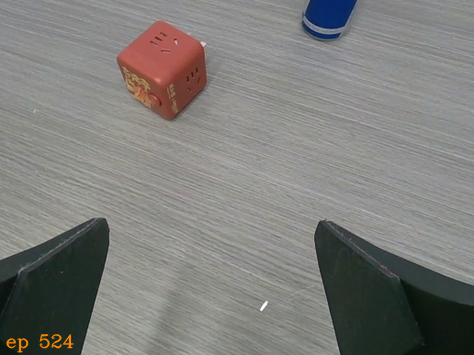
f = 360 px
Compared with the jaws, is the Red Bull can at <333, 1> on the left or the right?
Right, no doubt.
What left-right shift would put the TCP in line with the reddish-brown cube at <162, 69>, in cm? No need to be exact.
That's 4 cm to the left.
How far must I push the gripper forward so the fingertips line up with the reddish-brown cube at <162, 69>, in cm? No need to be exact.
18 cm along the approach axis.
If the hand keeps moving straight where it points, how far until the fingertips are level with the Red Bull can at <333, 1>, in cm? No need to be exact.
26 cm along the approach axis.
